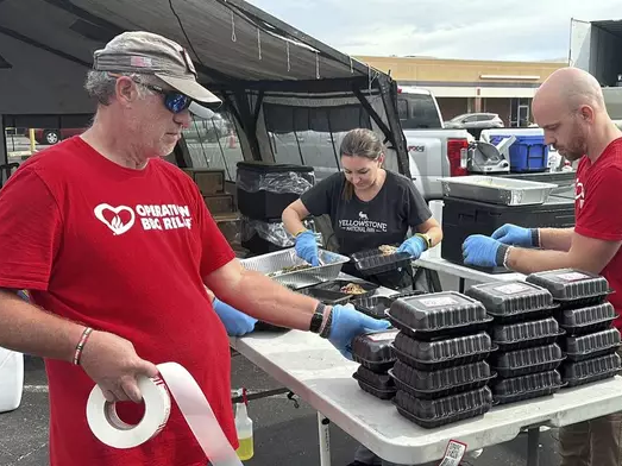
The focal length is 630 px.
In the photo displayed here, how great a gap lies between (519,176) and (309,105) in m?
2.63

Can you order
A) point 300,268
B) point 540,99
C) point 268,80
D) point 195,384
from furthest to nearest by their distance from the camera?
1. point 268,80
2. point 300,268
3. point 540,99
4. point 195,384

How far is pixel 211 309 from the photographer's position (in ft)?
6.04

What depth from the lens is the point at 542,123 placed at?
2339mm

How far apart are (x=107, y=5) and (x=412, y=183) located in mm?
3261

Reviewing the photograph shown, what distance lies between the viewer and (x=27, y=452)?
12.5ft

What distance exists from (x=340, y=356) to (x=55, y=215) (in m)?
1.22

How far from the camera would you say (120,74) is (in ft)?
5.19

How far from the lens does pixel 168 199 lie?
173 centimetres

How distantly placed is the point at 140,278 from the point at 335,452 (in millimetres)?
2542

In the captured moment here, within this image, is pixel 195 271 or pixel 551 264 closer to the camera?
pixel 195 271

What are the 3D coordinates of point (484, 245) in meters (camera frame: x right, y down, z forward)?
(0.77, 0.06, 2.81)

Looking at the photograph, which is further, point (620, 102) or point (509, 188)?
point (620, 102)

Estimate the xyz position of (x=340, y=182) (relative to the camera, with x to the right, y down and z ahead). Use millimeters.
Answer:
(182, -309, 3876)

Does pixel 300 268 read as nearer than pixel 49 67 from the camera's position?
Yes

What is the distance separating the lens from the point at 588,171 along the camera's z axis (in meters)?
2.29

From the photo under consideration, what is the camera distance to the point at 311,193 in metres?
3.99

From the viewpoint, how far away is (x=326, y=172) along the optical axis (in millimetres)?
7701

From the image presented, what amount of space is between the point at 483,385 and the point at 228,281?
0.84 m

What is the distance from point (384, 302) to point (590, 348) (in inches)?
38.2

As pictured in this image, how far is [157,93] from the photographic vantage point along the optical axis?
63.1 inches

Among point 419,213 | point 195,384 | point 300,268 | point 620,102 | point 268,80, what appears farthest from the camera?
point 268,80

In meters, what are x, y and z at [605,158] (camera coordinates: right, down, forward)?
(1.02, -0.26, 2.19)
